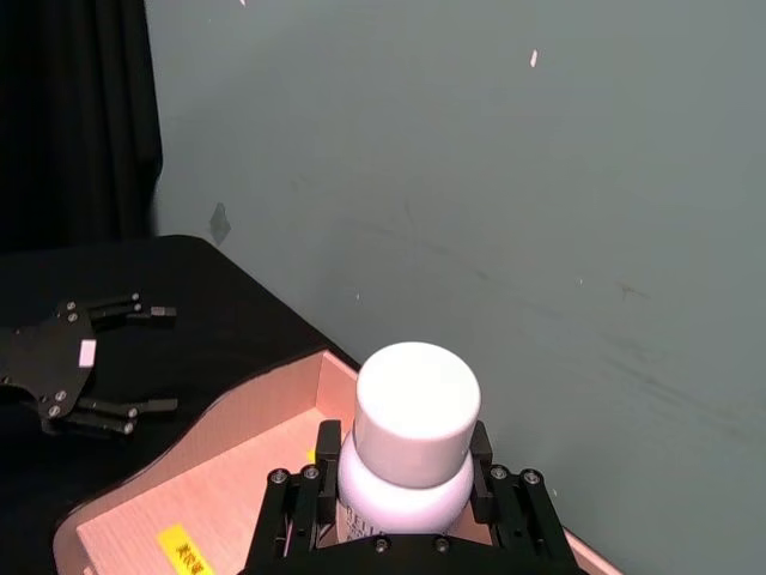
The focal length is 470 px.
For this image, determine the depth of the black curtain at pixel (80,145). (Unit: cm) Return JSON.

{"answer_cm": 82.7}

